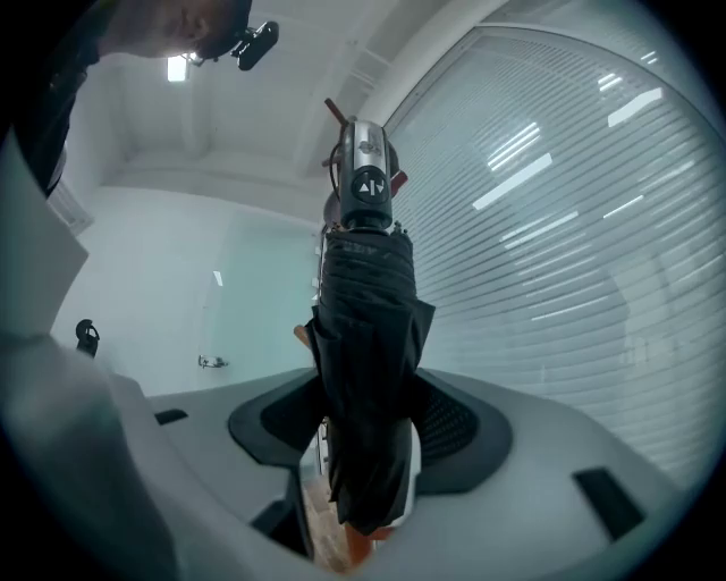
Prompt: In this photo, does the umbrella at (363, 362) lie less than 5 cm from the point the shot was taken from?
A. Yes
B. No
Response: B.

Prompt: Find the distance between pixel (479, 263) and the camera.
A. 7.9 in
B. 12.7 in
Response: B.

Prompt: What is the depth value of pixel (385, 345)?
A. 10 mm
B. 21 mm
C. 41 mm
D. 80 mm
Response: D.

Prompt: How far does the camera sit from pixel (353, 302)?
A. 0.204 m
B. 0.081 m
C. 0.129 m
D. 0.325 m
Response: B.

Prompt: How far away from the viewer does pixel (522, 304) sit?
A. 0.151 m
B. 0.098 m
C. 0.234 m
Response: C.

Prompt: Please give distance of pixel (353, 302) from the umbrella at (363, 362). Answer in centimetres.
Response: 3.0 cm

